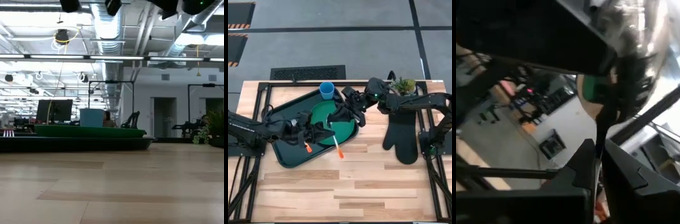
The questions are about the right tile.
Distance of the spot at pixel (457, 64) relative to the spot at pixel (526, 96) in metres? 0.92 meters.
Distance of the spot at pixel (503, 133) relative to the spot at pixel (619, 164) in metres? 3.61 meters.
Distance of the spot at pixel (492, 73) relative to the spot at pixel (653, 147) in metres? 4.55 meters.
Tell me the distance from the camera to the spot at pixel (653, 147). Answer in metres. 4.46 meters.
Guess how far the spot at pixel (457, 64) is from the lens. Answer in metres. 2.49 meters.
